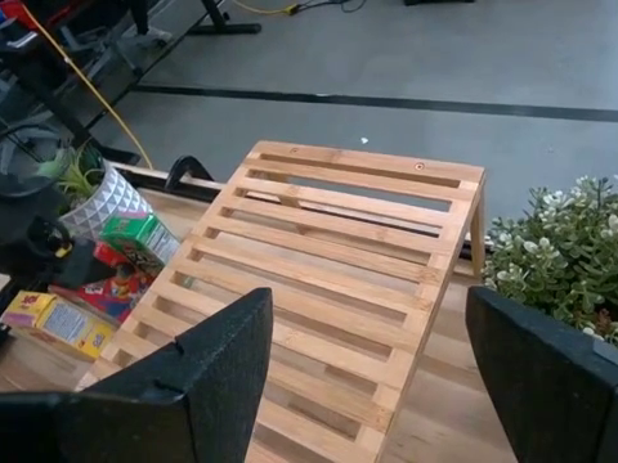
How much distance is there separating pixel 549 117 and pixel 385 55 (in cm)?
106.6

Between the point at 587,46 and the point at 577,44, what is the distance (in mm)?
53

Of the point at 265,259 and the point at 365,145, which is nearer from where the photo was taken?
the point at 265,259

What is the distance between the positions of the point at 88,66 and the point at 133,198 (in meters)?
3.41

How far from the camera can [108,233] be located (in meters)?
0.55

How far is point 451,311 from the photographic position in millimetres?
460

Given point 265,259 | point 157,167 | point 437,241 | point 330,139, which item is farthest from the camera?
point 157,167

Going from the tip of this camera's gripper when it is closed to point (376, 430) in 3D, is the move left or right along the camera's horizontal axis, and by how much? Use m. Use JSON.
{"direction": "right", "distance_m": 0.025}

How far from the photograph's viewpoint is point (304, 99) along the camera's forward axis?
240.8 cm

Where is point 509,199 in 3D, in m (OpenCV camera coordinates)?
(0.757, -0.119, 1.524)

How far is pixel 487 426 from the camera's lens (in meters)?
0.38

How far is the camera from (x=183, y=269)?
0.40m

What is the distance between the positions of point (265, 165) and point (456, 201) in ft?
0.69

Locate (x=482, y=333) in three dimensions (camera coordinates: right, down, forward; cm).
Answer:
(4.0, 2.4, 9.4)

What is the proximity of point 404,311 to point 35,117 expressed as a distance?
359.8cm

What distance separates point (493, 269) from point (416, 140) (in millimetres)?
1684

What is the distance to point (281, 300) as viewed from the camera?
342 mm

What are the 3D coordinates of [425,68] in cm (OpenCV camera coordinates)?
(62.8, -87.5, 219.6)

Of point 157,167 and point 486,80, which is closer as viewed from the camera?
point 486,80

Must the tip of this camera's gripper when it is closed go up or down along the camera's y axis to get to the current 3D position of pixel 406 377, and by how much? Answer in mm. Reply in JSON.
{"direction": "down", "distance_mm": 78}

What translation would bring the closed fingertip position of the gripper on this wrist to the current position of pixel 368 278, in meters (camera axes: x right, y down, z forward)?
(0.032, 0.020, 0.230)

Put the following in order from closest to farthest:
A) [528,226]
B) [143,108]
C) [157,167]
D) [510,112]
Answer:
[528,226] < [510,112] < [157,167] < [143,108]

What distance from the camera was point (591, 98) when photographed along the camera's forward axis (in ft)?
5.49

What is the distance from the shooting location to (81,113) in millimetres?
3249

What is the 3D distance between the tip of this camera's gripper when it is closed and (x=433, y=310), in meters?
0.21

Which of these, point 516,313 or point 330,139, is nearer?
point 516,313

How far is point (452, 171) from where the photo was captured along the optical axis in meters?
0.36
